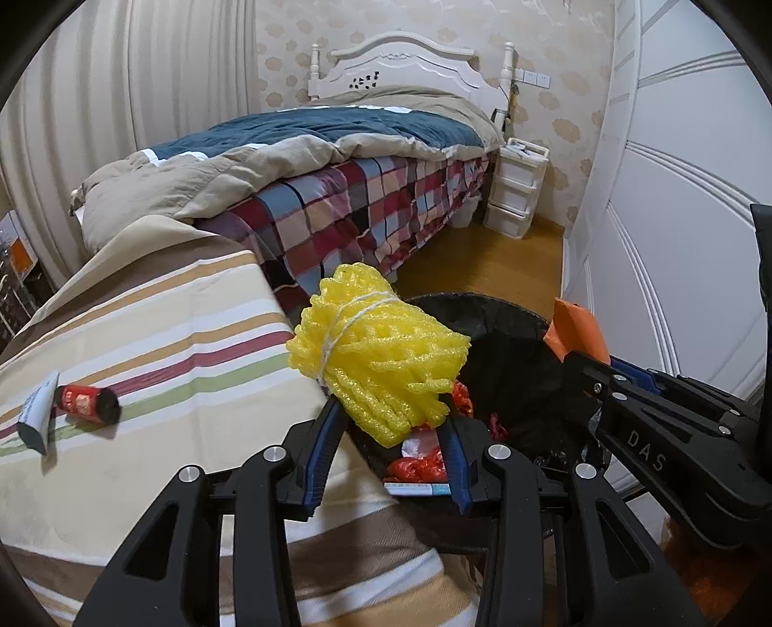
the yellow foam netting grip opening:
0.061 metres.
Euclidean the striped bedspread at 172,319–the yellow foam netting at 379,353:
0.185 metres.
the striped bedspread at 172,319 depth from viewpoint:
0.185 metres.
